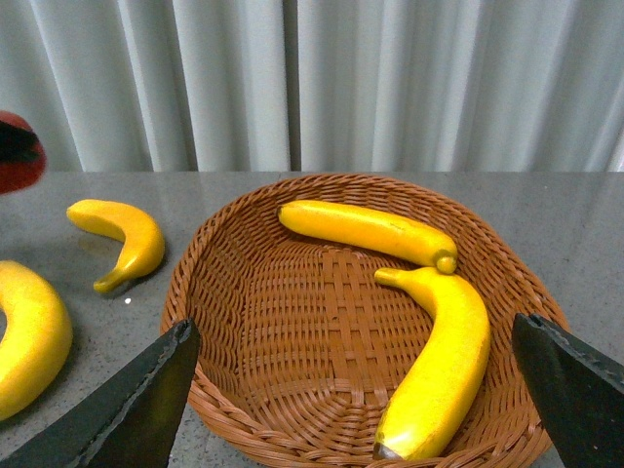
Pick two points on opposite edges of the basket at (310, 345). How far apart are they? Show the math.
Real span ≈ 24.7 cm
Edges: (162, 320), (565, 320)
Span in pixels = 565 - 162 = 403 px
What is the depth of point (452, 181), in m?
0.60
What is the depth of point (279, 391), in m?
0.26
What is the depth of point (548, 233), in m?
0.46
